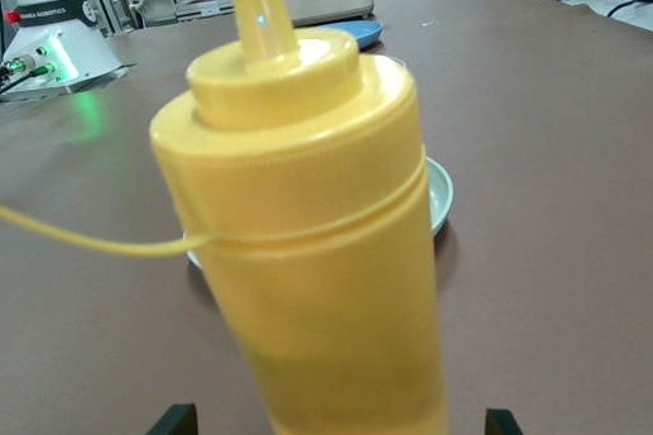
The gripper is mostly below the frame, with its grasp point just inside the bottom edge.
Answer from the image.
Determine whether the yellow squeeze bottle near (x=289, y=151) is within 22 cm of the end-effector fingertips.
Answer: yes
